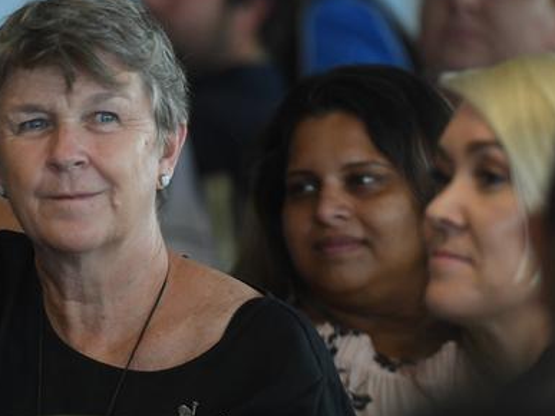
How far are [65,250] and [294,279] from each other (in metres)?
1.08

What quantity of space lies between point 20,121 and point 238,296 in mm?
443

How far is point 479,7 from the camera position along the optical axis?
1047cm

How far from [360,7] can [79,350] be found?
530cm

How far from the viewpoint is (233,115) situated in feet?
33.4

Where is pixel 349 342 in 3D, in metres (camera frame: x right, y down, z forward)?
(0.11, 0.21, 6.68)

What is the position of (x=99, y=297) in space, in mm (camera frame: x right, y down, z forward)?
(-244, 123, 5921)

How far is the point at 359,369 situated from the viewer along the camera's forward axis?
657 centimetres

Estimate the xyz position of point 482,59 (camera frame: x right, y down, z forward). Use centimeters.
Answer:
(48, -35, 1019)

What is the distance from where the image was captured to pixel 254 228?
6940 mm

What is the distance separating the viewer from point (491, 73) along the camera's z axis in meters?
4.77

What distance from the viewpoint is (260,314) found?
5651 mm

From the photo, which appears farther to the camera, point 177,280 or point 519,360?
point 177,280

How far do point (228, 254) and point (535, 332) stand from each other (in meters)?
4.67

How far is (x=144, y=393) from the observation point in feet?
18.6

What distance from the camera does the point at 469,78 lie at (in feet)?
15.9

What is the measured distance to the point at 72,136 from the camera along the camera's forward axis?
5.91 metres

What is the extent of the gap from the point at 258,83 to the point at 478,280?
5.86m

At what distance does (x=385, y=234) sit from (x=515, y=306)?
1836 mm
